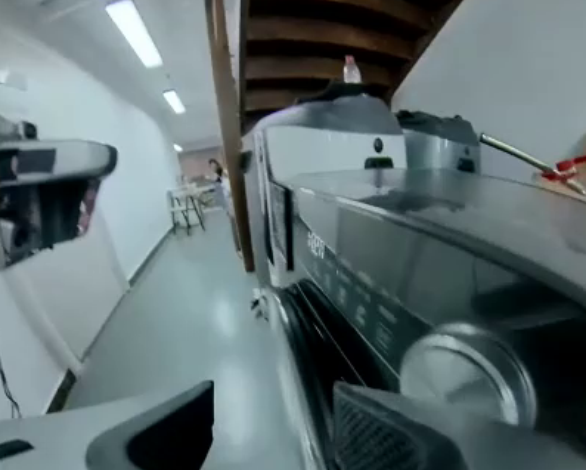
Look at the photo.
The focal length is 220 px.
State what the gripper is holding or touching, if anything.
The gripper's jaws are open and don't appear to be holding anything.
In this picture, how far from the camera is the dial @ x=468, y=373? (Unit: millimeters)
63
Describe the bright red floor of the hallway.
The floor is pale grey-green, not red.
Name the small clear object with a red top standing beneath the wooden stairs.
A plastic bottle.
